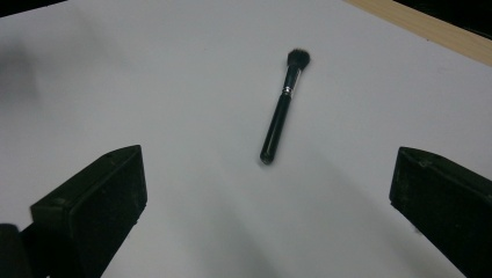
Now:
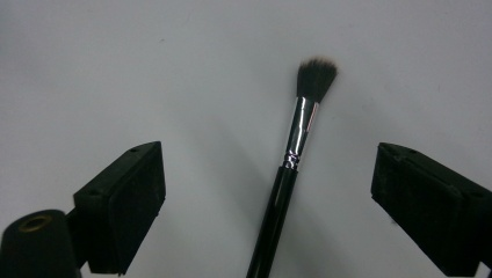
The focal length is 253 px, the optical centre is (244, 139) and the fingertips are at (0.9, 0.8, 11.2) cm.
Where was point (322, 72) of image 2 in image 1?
[301, 54]
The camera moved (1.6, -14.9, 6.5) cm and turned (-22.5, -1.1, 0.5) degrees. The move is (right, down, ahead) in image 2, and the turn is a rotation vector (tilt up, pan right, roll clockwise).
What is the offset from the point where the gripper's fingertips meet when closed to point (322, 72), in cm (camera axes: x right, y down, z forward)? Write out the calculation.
Same point in image 1: (301, 54)
Lens distortion: small
Without the rotation = (301, 54) rotated by (22.5, 1.1, -0.5) degrees = (320, -83)
Parallax in y = -83 - 72 = -155 px
Pixels from centre = -83 - 139 = -222 px
Depth = (focal length * move down - pixels from centre * move ahead) / parallax = (253 * (-14.9) - (-222) * 6.5) / (-155) = (-3769.7 - (-1443)) / (-155) = -2326.7 / (-155) = 15.0 cm
Right of the camera = (x - centre x) * depth / focal length = (322 - 244) * 15.0 / 253 = 4.6 cm
Down from the camera = (y - centre y) * depth / focal length = (72 - 139) * 15.0 / 253 = -4.0 cm
From the fingertips = (right, down, depth) - fingertips = (4.6, -4.0, 15.0) - (0.9, 0.8, 11.2) = (3.7, -4.8, 3.8) cm
Between the fingers? no
